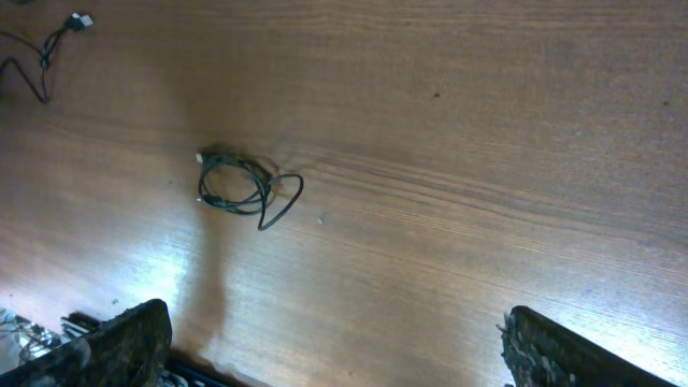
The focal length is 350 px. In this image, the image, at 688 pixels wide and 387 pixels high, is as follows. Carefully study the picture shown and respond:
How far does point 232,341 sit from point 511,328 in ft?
1.585

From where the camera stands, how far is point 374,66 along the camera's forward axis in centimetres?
36.8

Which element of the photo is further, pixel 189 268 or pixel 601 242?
pixel 189 268

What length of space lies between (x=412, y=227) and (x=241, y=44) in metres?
0.298

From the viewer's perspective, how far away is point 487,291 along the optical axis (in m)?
0.359

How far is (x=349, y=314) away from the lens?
16.55 inches

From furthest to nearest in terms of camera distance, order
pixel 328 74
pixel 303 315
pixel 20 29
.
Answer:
pixel 20 29 → pixel 303 315 → pixel 328 74

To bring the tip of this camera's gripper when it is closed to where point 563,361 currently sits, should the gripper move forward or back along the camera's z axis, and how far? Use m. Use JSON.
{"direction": "back", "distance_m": 0.024}

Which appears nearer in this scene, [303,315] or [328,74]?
[328,74]

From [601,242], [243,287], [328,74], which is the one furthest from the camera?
[243,287]

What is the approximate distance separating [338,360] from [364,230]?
17.4cm

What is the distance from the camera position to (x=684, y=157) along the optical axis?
0.286 metres

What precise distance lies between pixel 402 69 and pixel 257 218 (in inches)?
9.90

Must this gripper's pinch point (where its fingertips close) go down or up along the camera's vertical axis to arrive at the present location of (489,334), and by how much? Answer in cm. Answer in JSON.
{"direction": "down", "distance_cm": 11.4}

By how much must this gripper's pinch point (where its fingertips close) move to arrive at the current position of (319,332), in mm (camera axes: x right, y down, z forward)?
(-26, 141, 345)

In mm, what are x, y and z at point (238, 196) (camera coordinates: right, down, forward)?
(-134, 4, 456)

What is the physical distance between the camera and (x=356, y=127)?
1.262ft

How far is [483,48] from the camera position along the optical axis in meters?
0.329

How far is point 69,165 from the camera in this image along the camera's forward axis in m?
0.571

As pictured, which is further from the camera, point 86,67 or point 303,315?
point 86,67

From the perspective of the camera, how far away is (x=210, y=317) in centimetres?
50.5

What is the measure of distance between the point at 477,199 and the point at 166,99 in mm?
421

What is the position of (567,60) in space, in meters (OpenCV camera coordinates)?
(0.200, -0.117, 0.306)

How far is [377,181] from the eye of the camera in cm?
38.4

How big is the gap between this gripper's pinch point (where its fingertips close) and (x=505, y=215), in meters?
0.296

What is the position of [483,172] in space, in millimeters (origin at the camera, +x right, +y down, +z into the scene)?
(140, -20, 344)

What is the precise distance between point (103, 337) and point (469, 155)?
0.334m
